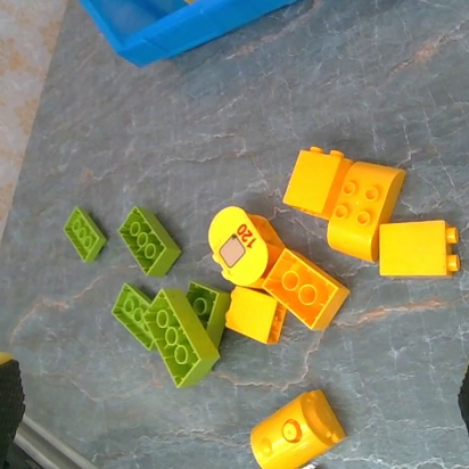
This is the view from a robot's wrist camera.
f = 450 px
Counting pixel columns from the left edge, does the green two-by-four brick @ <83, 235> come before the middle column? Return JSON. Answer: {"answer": "yes"}
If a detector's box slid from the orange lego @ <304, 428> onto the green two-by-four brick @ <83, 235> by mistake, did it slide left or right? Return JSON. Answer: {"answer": "left"}
